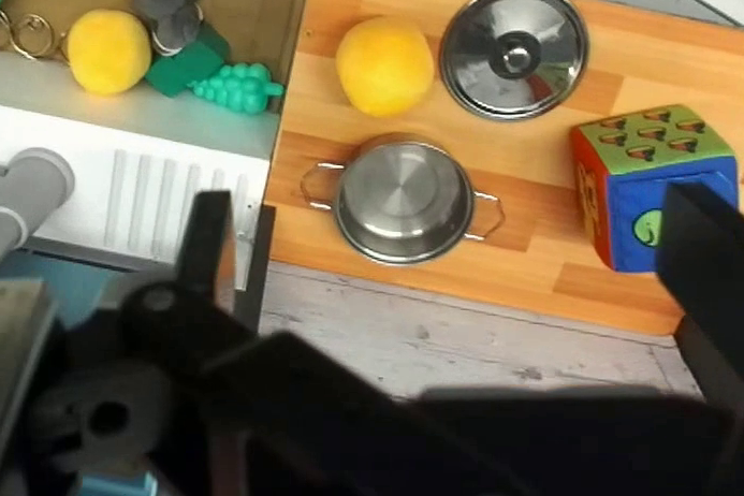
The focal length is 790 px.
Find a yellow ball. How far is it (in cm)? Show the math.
Location: (382, 50)
Opposite edges: (366, 20), (404, 111)
Size in the image = sqrt((404 - 366)^2 + (111 - 20)^2) = 99 px
Real size ≈ 6.3 cm
Distance from the camera = focal length * real size / size in the image = 790 * 6.3 / 99 = 50.3 cm
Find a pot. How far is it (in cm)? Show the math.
Location: (402, 206)
Opposite edges: (355, 248), (449, 154)
Size in the image = sqrt((449 - 355)^2 + (248 - 154)^2) = 133 px
Real size ≈ 9.7 cm
Distance from the camera = focal length * real size / size in the image = 790 * 9.7 / 133 = 57.6 cm
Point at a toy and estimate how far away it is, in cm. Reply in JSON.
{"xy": [645, 149], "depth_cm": 48.9}
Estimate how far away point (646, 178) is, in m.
0.47
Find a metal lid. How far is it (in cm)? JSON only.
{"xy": [516, 42], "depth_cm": 52.0}
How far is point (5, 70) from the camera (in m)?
0.63
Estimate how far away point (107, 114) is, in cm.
59.4
